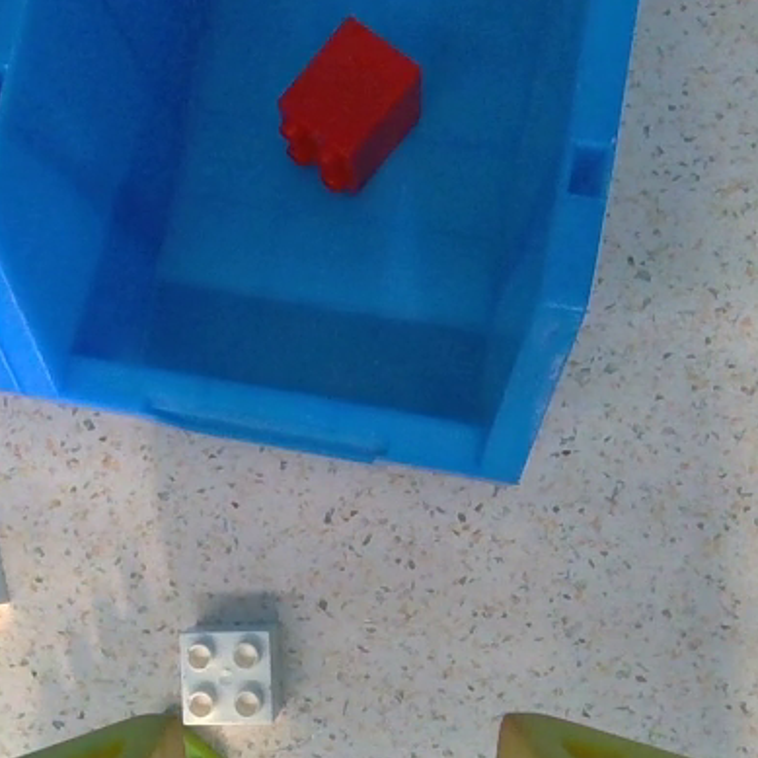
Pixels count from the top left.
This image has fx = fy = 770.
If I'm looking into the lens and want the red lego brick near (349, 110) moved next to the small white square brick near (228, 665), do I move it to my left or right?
right
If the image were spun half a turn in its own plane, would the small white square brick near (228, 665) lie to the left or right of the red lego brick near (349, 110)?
right
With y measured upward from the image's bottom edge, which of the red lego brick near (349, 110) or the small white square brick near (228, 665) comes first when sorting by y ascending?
the small white square brick
